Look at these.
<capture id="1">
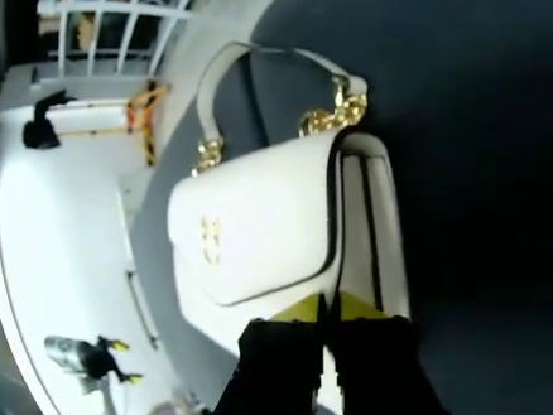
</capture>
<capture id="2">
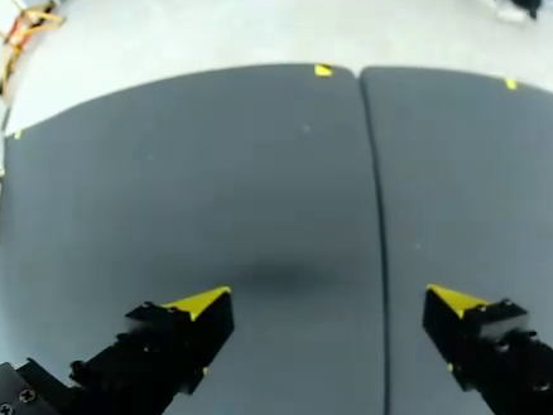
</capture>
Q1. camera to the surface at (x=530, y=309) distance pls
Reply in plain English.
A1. The estimated depth of the surface at (x=530, y=309) from the camera is 19.4 cm.

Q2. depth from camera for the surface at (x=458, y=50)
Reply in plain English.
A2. Seen from the camera, the surface at (x=458, y=50) lies at a depth of 106.3 cm.

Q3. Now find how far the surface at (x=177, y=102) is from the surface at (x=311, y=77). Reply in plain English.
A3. In the real scene, the surface at (x=311, y=77) and the surface at (x=177, y=102) are separated by 15.4 cm, point to point.

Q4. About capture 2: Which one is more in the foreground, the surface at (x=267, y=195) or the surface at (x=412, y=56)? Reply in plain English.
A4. Of the surface at (x=267, y=195) and the surface at (x=412, y=56), the one in front from the camera's view is the surface at (x=267, y=195).

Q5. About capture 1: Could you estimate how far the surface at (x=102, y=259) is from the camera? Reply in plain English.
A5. The surface at (x=102, y=259) appears at a camera distance of 243.5 cm.

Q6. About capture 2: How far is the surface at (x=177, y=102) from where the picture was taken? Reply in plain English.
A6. From the lens, the surface at (x=177, y=102) is about 27.7 cm away.

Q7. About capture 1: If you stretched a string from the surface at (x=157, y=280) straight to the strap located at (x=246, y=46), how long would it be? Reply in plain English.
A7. Straight-line distance, the surface at (x=157, y=280) to the strap located at (x=246, y=46): 67.9 cm.

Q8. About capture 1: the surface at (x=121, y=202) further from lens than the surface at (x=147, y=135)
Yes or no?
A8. No

